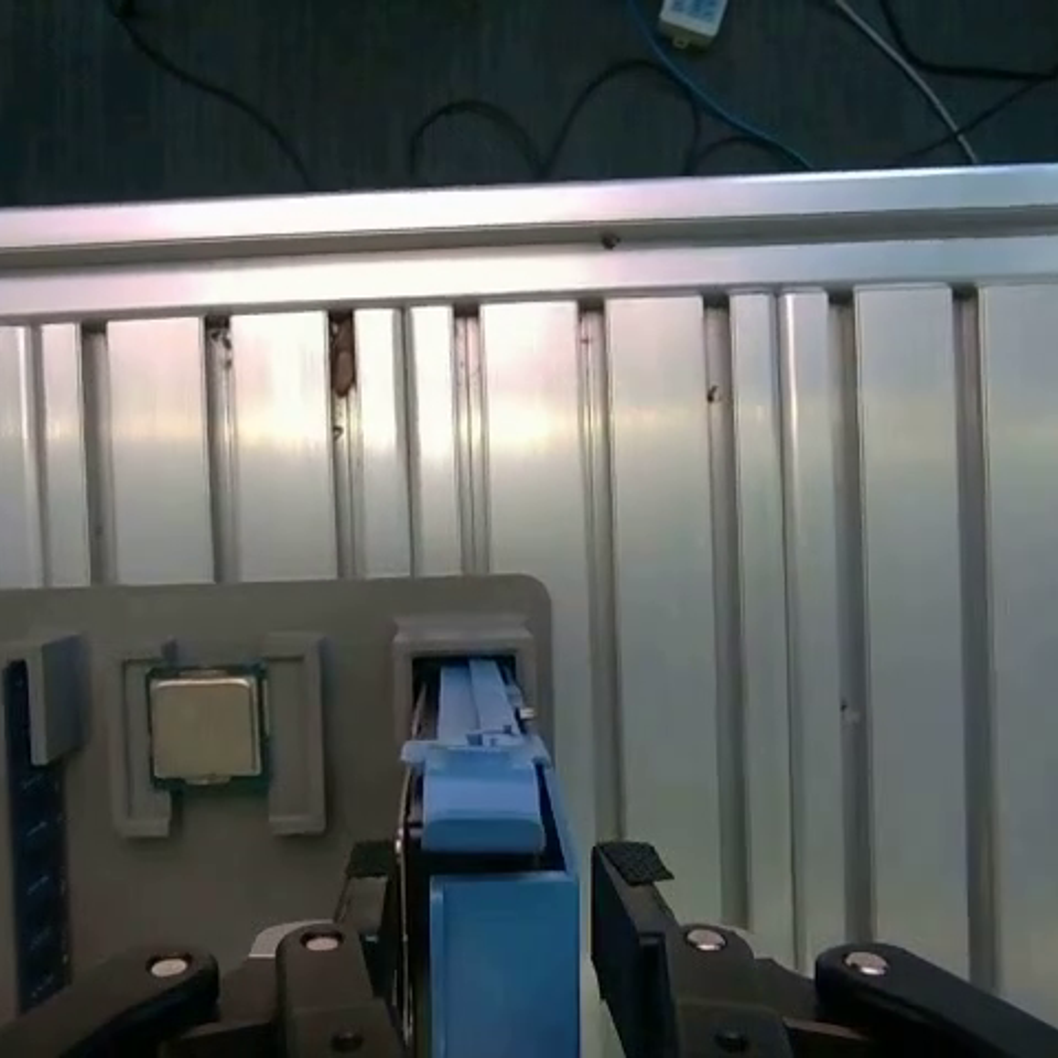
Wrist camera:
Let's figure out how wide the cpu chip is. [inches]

1.3 inches

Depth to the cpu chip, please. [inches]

10.2 inches

